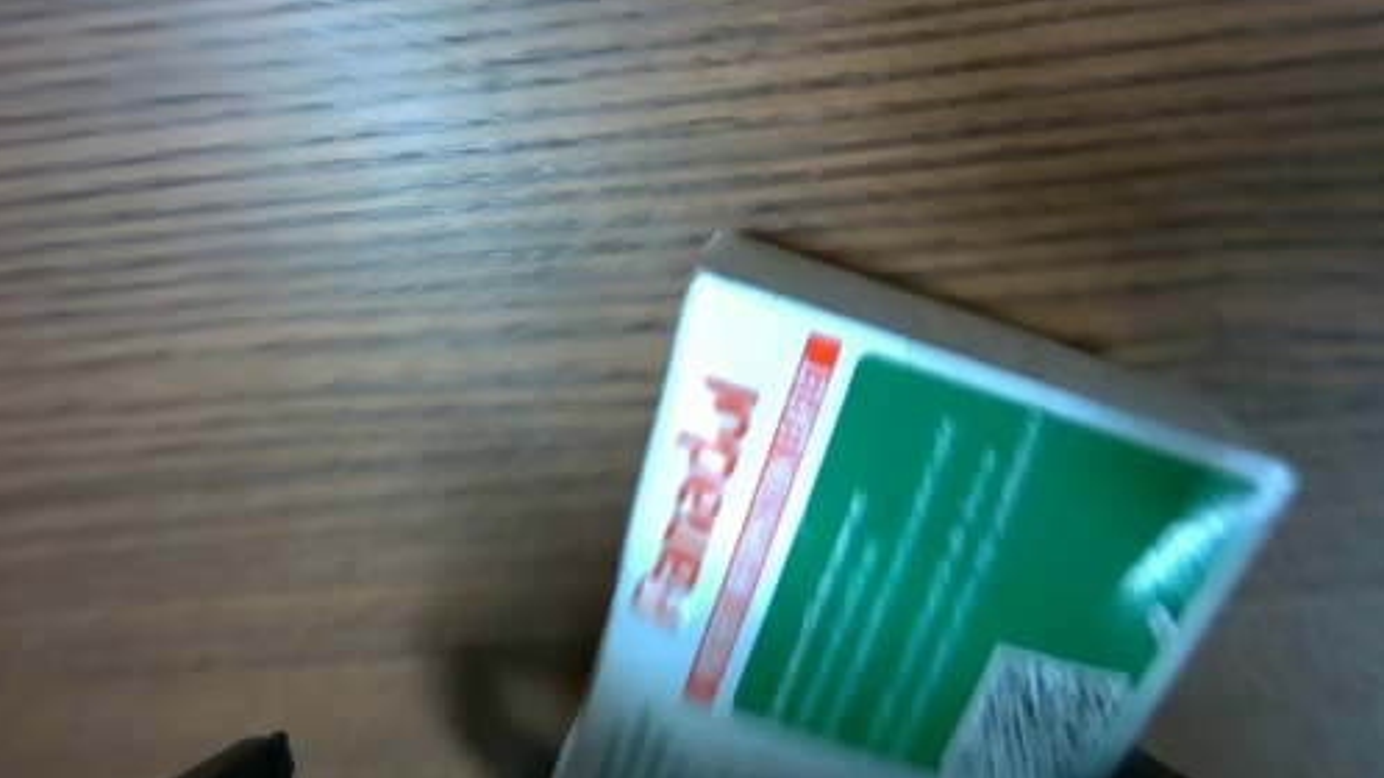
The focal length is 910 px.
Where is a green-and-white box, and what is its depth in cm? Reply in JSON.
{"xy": [951, 515], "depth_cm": 7.8}
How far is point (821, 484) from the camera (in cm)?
7.9
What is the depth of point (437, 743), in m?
0.129
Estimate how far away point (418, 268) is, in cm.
10.6
